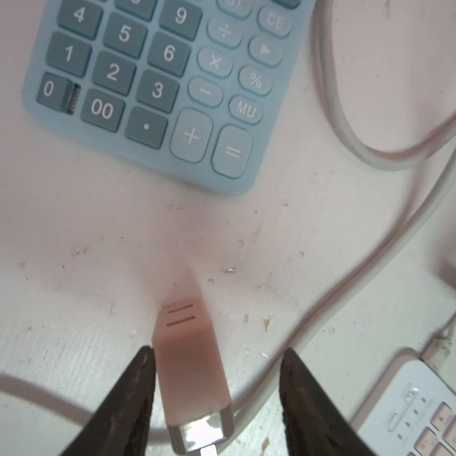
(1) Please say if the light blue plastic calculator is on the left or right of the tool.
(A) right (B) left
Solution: B
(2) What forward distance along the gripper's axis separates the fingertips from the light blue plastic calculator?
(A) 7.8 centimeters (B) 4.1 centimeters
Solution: A
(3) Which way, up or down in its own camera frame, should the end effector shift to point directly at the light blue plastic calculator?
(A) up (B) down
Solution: A
